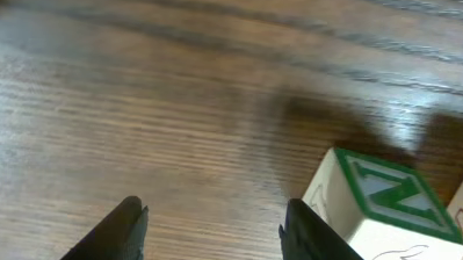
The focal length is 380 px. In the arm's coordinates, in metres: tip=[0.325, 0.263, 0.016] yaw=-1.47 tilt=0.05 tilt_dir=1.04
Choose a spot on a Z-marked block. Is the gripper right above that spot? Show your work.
Z-marked block: at (369, 195)
Going straight down, the gripper lands at: (215, 161)
Gap right in the picture ≈ 0.040 m
Gap up in the picture ≈ 0.005 m (measured in the arm's xy plane; from this camera angle, the point appears below the landing spot)
Picture right, in the arm's axes = (cos(yaw), sin(yaw)) = (cos(-1.47), sin(-1.47)) = (0.101, -0.995)
Picture up, in the arm's axes = (-sin(yaw), cos(yaw)) = (0.995, 0.101)
Move = gap right × picture right + gap up × picture up = 0.040 × (0.101, -0.995) + 0.005 × (0.995, 0.101) = (0.009, -0.039) m
New position = tip + move = (0.325, 0.263) + (0.009, -0.039) = (0.334, 0.224) m
Distance to move = √(0.009² + (-0.039)²) = 0.040 m
Lined up (within 0.02 m)? 0.040 ≥ 0.02, so no
